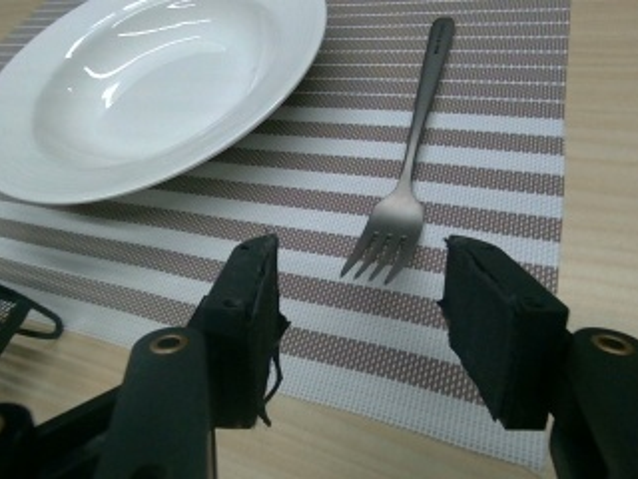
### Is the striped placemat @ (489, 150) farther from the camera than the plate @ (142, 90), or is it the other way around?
Farther: the plate

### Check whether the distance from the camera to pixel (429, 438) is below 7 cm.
no

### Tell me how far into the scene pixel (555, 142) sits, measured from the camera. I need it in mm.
Close to 193 mm.

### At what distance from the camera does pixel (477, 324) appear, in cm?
Roughly 8.1 cm from the viewpoint.

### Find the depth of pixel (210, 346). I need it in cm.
7.0 cm or so.

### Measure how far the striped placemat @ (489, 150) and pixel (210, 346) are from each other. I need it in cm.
17.1 cm

